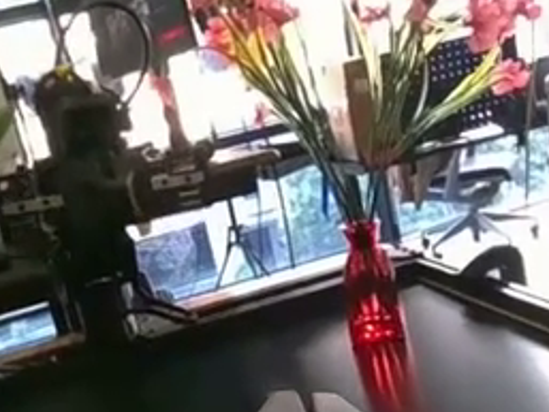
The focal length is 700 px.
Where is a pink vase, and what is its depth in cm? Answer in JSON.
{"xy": [370, 272], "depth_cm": 65.3}
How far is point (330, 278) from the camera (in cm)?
85.5
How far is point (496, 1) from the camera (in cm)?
47.3
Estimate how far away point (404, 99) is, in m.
0.581
